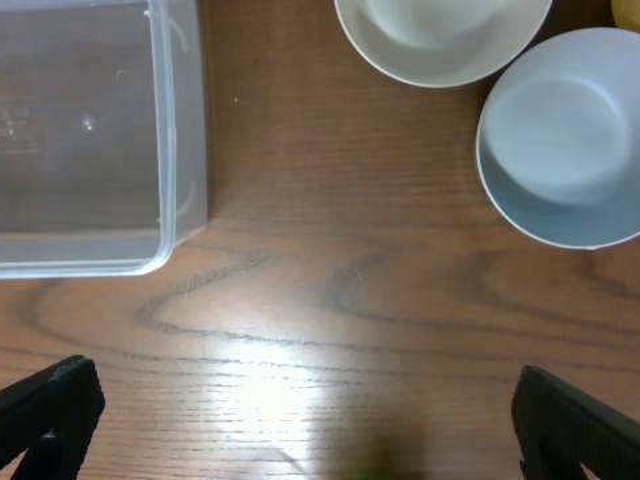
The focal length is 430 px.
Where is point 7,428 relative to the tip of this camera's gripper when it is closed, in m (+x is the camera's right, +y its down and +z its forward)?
(-0.047, -0.003, -0.026)

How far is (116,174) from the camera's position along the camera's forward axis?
0.994 feet

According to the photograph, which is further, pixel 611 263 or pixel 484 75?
pixel 611 263

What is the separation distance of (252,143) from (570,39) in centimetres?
19.7

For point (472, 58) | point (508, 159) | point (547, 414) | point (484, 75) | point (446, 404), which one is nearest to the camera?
point (547, 414)

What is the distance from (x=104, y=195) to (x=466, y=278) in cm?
26.3

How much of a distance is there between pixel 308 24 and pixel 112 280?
23.0 centimetres

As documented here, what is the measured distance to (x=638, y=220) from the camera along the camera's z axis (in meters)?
0.257

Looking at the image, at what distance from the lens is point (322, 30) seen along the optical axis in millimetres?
286

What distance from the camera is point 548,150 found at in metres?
0.287

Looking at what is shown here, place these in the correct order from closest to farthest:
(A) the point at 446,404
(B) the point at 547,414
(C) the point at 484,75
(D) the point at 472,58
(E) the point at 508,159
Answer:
(B) the point at 547,414 → (C) the point at 484,75 → (D) the point at 472,58 → (E) the point at 508,159 → (A) the point at 446,404

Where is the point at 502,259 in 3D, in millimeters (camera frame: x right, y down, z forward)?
(123, 13, 300)

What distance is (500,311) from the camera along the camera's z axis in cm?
30.5

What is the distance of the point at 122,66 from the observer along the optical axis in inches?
11.51

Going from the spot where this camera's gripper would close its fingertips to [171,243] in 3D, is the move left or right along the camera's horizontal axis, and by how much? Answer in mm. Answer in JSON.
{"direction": "left", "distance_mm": 69}

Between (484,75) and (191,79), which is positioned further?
(191,79)

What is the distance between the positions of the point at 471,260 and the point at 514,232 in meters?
0.033

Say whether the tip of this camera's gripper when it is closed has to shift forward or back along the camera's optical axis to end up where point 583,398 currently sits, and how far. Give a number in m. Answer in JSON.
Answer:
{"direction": "back", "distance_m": 0.018}

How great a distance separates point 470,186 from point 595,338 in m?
0.136

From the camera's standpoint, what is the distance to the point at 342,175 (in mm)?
298

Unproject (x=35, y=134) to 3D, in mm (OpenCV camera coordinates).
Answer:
(-207, -77, 302)

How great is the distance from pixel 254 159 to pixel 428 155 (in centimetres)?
11.9

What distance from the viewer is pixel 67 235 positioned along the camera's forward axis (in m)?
0.312

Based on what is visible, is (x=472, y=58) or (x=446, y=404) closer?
(x=472, y=58)

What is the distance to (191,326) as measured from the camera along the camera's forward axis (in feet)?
1.044

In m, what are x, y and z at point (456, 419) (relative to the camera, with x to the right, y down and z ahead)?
(0.098, 0.130, 0.317)

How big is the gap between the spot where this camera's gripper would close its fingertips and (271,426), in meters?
0.256
